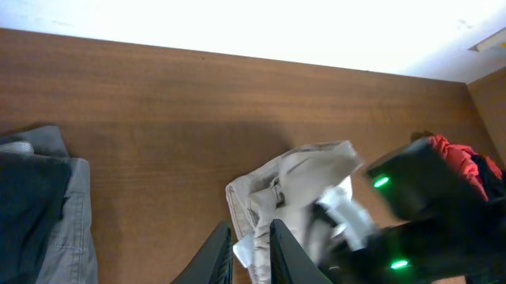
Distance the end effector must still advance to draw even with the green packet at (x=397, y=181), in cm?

I'd need a view that shows the green packet, and this one doesn't.

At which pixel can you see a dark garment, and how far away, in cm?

(x=28, y=196), 25.5 cm

